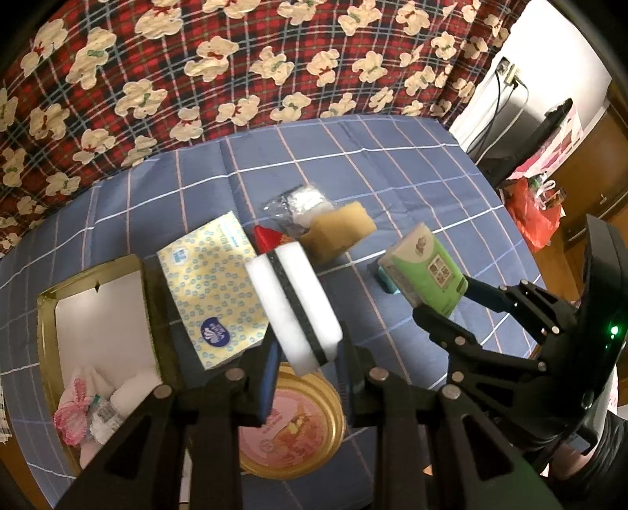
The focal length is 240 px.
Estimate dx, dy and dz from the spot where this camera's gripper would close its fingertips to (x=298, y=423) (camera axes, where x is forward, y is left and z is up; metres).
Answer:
(0.038, 0.007, -0.094)

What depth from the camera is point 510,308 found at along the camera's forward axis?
13.5 cm

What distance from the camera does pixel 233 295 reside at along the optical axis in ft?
0.66

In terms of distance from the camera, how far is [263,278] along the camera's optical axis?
0.343 ft

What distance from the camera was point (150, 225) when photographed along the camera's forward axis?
0.891 ft

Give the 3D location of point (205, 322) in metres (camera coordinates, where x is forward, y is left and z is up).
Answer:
(0.189, 0.087, -0.047)

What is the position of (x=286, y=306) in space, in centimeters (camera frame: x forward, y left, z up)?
(10.1, 0.9, -1.6)

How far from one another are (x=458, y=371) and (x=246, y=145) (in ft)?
1.31

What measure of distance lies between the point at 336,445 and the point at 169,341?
0.19m

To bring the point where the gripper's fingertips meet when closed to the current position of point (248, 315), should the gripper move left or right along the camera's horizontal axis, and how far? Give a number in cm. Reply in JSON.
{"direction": "left", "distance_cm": 4.9}

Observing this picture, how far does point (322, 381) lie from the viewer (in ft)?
0.65

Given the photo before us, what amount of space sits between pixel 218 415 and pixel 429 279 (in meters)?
0.15

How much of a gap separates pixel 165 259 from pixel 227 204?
0.12 metres

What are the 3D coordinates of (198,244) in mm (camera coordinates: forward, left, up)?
(213, 105, 22)

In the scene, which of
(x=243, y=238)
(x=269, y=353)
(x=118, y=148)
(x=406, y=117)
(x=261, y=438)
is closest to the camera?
(x=269, y=353)

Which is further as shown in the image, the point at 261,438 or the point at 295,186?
the point at 295,186

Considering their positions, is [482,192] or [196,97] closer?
[196,97]

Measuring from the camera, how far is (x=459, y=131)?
0.58 m

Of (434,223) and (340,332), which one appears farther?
(434,223)

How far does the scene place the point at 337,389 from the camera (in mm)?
228

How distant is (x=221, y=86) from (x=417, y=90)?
0.42 m

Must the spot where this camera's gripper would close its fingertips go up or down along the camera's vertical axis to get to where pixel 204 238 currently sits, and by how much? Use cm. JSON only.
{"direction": "up", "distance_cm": 6.4}

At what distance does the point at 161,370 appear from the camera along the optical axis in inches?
6.67

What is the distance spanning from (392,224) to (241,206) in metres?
0.21

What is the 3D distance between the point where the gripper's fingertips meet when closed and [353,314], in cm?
14.6

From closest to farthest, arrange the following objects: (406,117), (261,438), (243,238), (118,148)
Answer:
(261,438) → (243,238) → (118,148) → (406,117)

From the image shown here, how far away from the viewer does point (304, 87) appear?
1.078 ft
